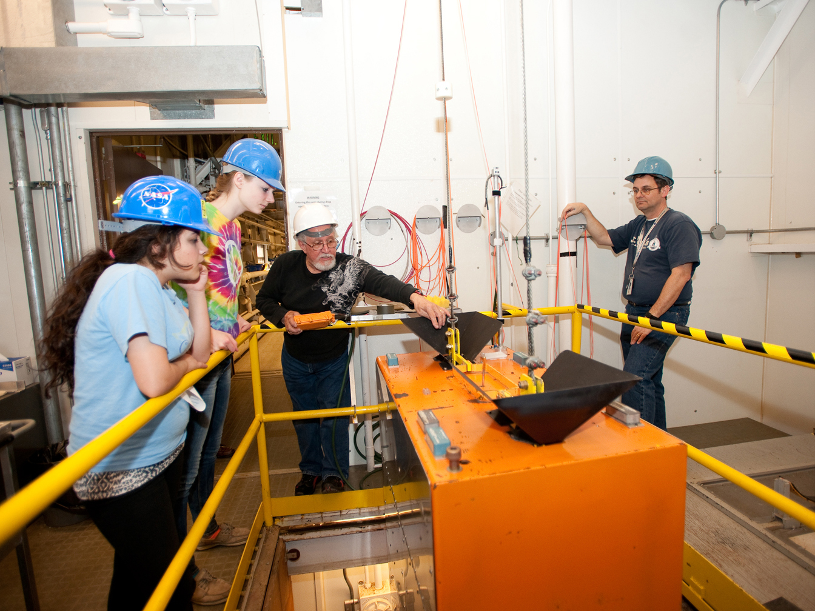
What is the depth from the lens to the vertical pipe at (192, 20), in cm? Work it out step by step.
Edge pixels: (190, 6), (195, 45)
Actual size parallel to the image plane ≈ 23.5 cm
Apparent size = sqrt((195 - 190)^2 + (45 - 6)^2) = 39 px
Focal length ≈ 410 px
Distance = focal length * actual size / apparent size = 410 * 23.5 / 39 = 247.1 cm
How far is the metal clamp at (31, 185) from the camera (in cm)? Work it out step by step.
Edge pixels: (9, 185), (54, 184)
Actual size parallel to the image plane ≈ 28.0 cm
Apparent size = sqrt((54 - 9)^2 + (185 - 184)^2) = 45 px
Distance = focal length * actual size / apparent size = 410 * 28.0 / 45 = 255.1 cm
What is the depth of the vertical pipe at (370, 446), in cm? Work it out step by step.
Edge pixels: (367, 413), (371, 471)
Actual size parallel to the image plane ≈ 37.9 cm
Apparent size = sqrt((371 - 367)^2 + (471 - 413)^2) = 58 px
Distance = focal length * actual size / apparent size = 410 * 37.9 / 58 = 267.9 cm
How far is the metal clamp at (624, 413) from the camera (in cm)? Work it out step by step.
Edge pixels: (606, 406), (640, 423)
Actual size parallel to the image plane ≈ 10.5 cm
Apparent size = sqrt((640 - 606)^2 + (423 - 406)^2) = 38 px
Distance = focal length * actual size / apparent size = 410 * 10.5 / 38 = 113.3 cm
